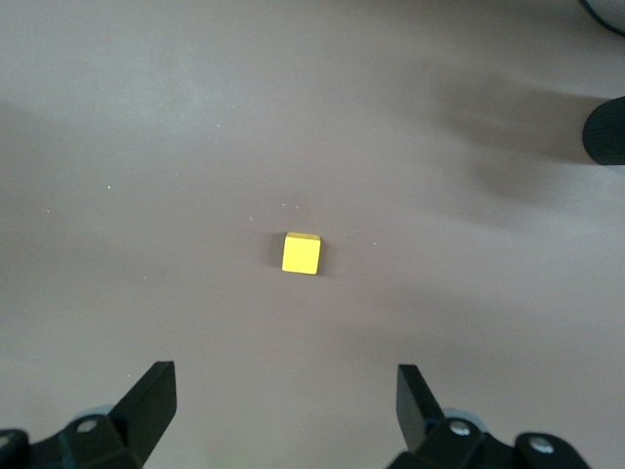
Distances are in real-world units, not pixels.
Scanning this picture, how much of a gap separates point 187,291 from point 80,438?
51.3 cm

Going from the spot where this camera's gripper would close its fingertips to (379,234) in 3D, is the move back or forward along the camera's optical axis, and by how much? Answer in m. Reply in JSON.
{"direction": "forward", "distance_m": 0.415}

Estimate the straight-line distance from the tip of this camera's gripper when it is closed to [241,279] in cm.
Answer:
43.9

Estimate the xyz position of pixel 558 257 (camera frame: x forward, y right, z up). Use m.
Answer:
(0.584, 0.379, -0.033)

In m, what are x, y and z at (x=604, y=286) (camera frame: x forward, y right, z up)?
(0.592, 0.457, -0.080)

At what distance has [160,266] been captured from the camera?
0.586m

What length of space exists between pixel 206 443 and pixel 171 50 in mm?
626

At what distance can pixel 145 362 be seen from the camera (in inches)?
24.16

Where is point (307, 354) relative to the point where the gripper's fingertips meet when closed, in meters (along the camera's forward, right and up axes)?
(0.447, -0.002, -0.131)

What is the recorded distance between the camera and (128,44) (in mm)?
532

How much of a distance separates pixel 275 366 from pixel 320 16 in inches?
21.01

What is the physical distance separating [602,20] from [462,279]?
41.3 centimetres

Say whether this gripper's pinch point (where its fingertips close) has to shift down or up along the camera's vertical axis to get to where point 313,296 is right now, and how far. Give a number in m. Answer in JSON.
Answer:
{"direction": "down", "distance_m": 0.035}

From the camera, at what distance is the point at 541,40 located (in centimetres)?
53.1

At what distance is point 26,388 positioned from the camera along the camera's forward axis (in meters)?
0.621

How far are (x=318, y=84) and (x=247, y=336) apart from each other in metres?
0.401

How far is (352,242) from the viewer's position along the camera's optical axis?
22.85 inches

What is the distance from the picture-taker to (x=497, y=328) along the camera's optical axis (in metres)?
0.604

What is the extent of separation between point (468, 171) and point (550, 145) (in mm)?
127

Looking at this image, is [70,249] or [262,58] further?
[70,249]

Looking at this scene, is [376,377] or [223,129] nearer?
[223,129]

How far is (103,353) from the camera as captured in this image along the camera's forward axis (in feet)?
2.004

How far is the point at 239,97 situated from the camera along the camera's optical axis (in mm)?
544

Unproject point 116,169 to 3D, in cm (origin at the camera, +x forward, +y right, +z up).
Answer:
(56.1, -29.6, 9.9)

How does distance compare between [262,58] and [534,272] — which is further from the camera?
[534,272]
